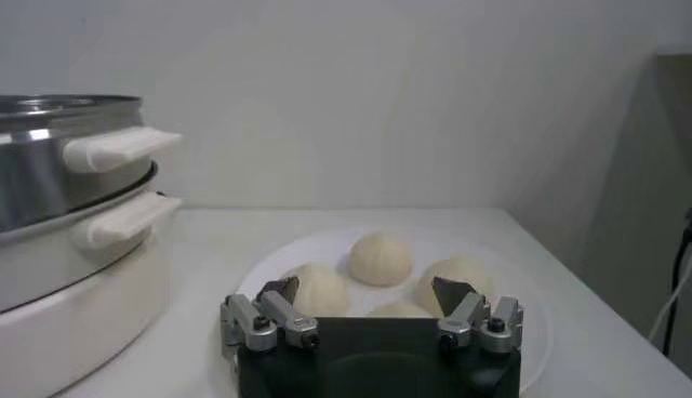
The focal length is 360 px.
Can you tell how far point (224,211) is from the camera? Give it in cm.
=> 64.8 cm
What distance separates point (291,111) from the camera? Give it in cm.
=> 59.7 cm
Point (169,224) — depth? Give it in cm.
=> 58.7 cm
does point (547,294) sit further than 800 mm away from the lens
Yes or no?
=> No
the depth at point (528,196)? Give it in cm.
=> 65.4 cm
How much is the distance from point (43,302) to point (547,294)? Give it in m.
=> 0.500 m
